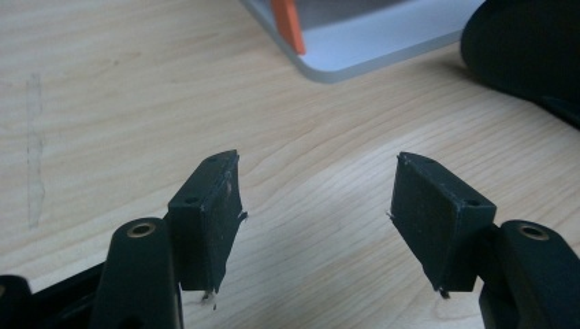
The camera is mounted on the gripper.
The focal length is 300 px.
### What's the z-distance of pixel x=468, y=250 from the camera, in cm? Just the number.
7

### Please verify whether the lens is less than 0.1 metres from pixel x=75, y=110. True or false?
false

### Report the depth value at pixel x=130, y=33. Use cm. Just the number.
28

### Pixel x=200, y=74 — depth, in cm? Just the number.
24

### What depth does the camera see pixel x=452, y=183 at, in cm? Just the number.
8

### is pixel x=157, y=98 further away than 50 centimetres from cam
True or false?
false

